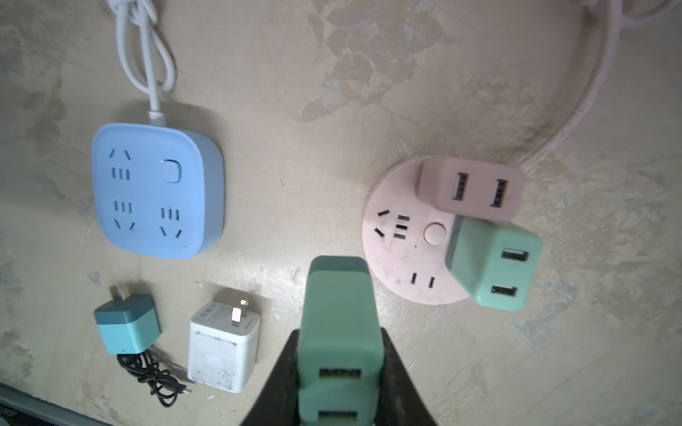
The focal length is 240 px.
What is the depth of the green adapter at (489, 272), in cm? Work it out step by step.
True size: about 4.1 cm
Opposite edges: (482, 305), (500, 224)
Apparent size = sqrt((500 - 482)^2 + (305 - 224)^2) = 83 px
Distance = focal length * true size / apparent size = 240 * 4.1 / 83 = 11.9 cm
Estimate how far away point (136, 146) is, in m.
0.18
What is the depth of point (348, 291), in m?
0.09
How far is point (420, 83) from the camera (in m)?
0.18
